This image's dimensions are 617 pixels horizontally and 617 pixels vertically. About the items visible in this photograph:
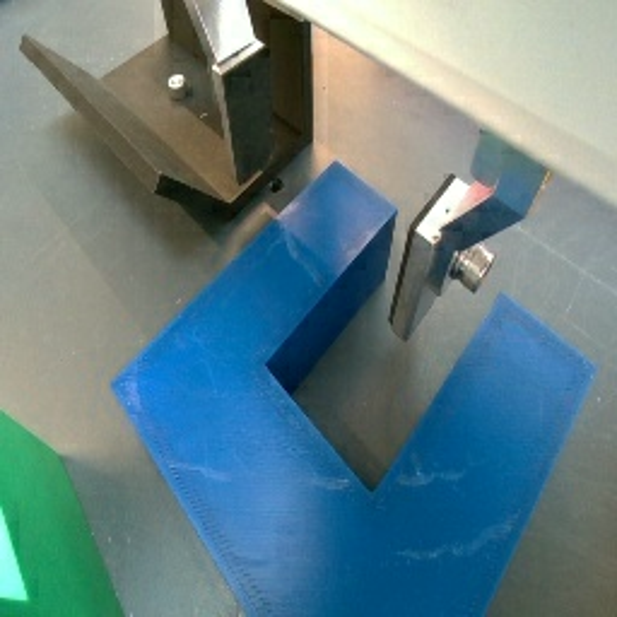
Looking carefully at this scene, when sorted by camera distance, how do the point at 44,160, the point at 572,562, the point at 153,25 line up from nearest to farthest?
the point at 572,562 < the point at 44,160 < the point at 153,25

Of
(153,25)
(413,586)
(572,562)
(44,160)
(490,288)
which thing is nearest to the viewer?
(413,586)

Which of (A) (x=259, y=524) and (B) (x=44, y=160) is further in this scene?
(B) (x=44, y=160)

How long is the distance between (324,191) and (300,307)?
0.040m

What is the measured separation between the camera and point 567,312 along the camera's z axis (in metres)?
0.148

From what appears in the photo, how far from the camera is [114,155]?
0.201m

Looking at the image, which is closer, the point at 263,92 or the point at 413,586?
the point at 413,586

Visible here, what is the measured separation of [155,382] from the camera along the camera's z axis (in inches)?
4.28

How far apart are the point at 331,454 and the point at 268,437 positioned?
0.017 m

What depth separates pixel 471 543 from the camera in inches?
3.44

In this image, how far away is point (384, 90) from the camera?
0.215 metres

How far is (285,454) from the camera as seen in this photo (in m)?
0.098

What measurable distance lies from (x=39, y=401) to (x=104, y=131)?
0.084m

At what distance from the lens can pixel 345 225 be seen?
0.132 m

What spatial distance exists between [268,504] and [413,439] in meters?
0.039

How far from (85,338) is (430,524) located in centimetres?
13.7

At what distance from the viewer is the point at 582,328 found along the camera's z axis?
5.68 inches

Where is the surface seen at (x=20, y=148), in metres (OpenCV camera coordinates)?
(-0.157, -0.067, 0.208)

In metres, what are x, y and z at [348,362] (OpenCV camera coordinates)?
(0.018, 0.015, 0.142)

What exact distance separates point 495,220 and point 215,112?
6.16 inches

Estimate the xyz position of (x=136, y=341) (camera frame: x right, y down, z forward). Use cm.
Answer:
(-6.7, 1.0, 15.1)

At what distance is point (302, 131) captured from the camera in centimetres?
18.9

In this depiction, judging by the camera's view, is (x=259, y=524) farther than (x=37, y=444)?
No
